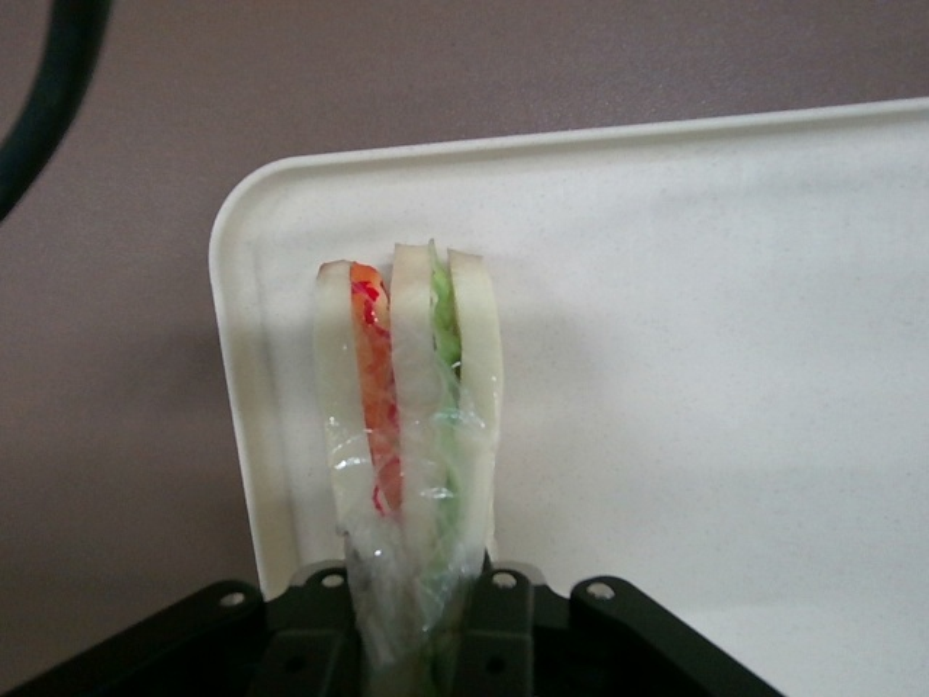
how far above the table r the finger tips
1.7 inches
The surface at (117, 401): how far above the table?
0.0 inches
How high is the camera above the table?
7.6 inches
